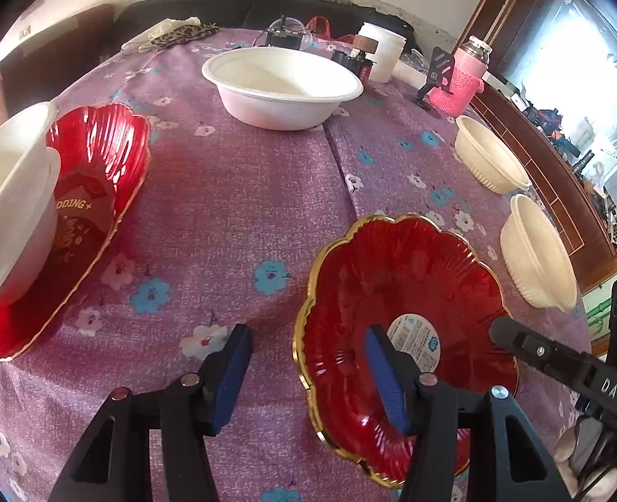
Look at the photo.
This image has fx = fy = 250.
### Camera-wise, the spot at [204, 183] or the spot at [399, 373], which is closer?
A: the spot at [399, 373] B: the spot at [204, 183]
A

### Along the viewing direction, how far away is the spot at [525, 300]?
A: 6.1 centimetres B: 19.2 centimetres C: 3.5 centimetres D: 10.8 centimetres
B

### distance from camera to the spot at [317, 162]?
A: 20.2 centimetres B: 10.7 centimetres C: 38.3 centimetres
A

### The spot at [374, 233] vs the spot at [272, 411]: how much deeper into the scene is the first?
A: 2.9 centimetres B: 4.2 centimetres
B

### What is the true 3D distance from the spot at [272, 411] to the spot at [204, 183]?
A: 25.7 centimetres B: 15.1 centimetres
B

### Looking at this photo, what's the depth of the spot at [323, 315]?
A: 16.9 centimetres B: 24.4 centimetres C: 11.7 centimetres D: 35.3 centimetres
C

